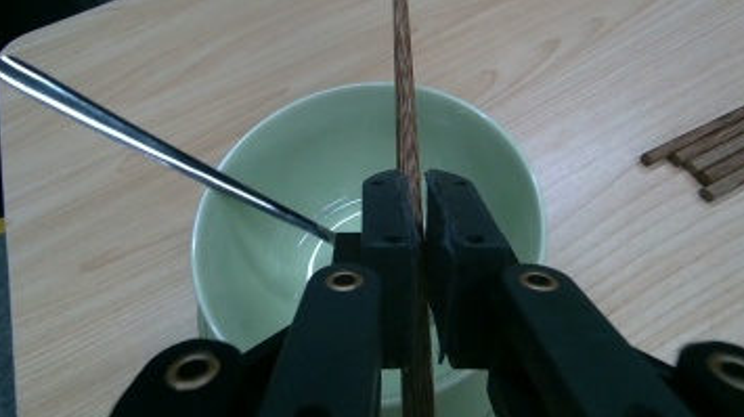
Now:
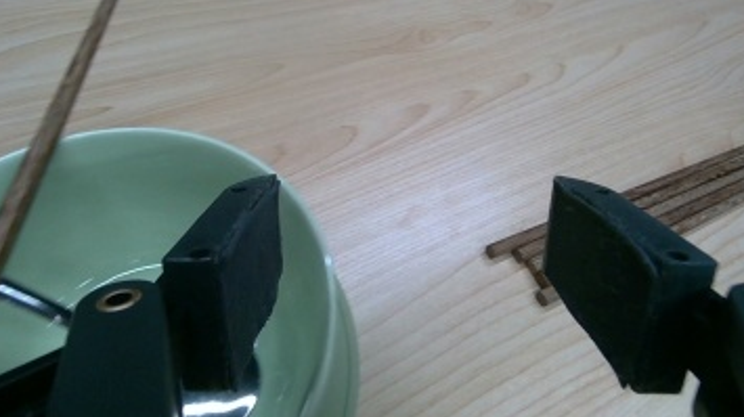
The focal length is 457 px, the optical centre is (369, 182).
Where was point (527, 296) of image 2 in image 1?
[690, 195]
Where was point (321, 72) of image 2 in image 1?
[452, 28]
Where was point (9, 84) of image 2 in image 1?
[210, 84]
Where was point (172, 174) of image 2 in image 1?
[375, 119]
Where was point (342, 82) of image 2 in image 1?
[473, 33]
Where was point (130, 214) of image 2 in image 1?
[344, 157]
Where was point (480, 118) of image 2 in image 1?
[613, 42]
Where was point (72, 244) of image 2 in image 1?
[307, 184]
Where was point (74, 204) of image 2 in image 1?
[307, 152]
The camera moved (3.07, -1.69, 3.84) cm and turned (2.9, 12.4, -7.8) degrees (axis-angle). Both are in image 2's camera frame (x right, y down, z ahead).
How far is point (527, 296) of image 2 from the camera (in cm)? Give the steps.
Same point in image 1: (690, 195)
Lens distortion: small
With the camera's turn undone = (690, 195) rotated by (-2.9, -12.4, 7.8) degrees = (556, 248)
Shift in y = 248 − 296 = -48 px
Pixels from centre = 248 − 182 = 66 px
Depth = (focal length × move down − pixels from centre × move ahead) ÷ shift = (457 × (-1.69) − 66 × 3.84) ÷ (-48) = (-772.33 − 253.44) ÷ (-48) = -1025.77 ÷ (-48) = 21.4 cm
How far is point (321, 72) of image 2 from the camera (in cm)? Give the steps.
Same point in image 1: (452, 28)
Lens distortion: small
With the camera's turn undone = (452, 28) rotated by (-2.9, -12.4, 7.8) degrees = (370, 62)
Shift in x = 370 − 321 = 49 px
Pixels from centre = 370 − 369 = 1 px
Depth = (focal length × move right − pixels from centre × move ahead) ÷ shift = (457 × 3.07 − 1 × 3.84) ÷ 49 = (1402.99 − 3.84) ÷ 49 = 1399.15 ÷ 49 = 28.6 cm
